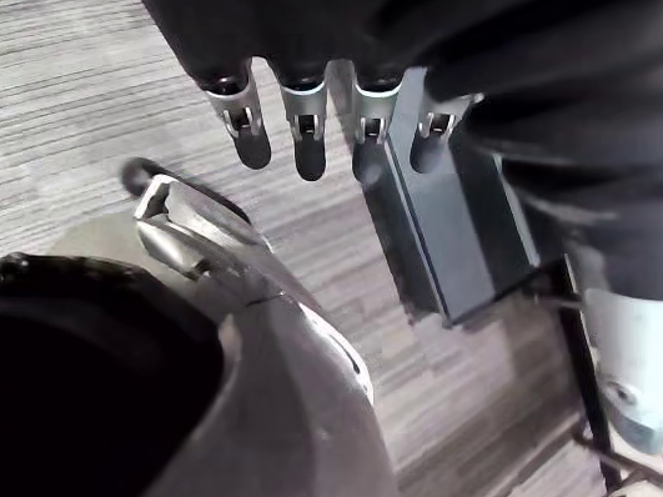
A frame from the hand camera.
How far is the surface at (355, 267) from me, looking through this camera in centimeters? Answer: 68.6
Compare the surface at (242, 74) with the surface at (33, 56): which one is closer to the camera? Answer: surface at (242, 74)
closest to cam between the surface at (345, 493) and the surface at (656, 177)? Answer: surface at (656, 177)
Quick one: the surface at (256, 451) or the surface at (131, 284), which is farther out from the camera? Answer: surface at (131, 284)
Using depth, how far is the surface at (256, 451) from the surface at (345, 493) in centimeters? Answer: 2.5
